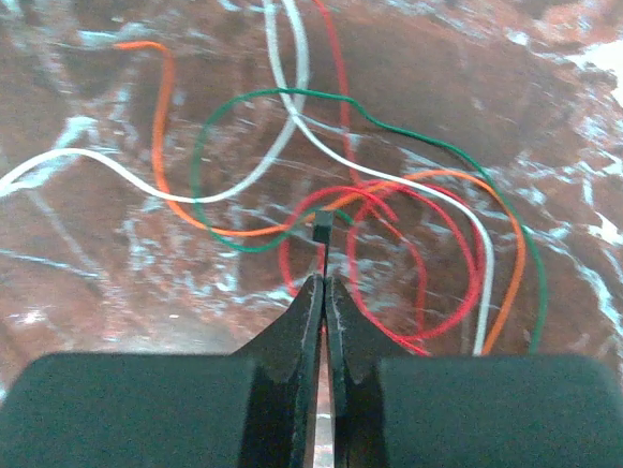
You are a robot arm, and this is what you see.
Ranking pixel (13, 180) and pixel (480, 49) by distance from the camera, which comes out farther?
Between pixel (13, 180) and pixel (480, 49), the object deeper in the scene is pixel (480, 49).

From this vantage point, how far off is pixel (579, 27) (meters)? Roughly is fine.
Seen from the camera, pixel (579, 27) lies at a depth of 0.23 meters.

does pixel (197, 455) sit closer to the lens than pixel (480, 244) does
yes

